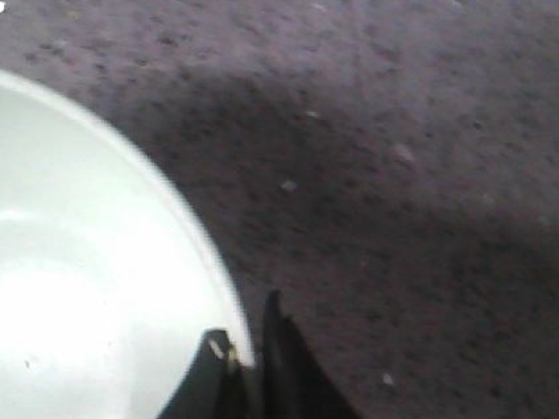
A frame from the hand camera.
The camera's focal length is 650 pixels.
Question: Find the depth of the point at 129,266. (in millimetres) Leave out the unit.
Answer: 143

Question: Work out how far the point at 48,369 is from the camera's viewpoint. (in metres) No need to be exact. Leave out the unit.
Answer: 0.15

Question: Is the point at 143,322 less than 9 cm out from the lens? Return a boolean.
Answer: False

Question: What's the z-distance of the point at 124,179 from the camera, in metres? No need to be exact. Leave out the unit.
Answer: 0.13

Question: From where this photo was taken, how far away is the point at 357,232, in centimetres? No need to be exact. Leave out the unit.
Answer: 21

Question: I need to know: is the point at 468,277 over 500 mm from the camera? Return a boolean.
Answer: False

